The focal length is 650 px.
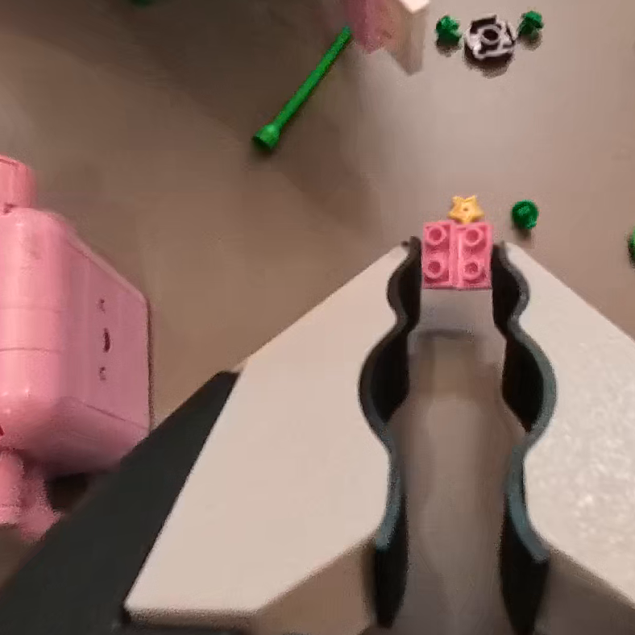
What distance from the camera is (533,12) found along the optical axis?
0.190m

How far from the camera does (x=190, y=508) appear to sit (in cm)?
7.9

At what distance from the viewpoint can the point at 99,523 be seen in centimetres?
8.0

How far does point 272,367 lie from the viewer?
99mm

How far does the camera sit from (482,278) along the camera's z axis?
14.6 cm

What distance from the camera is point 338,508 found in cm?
7.6
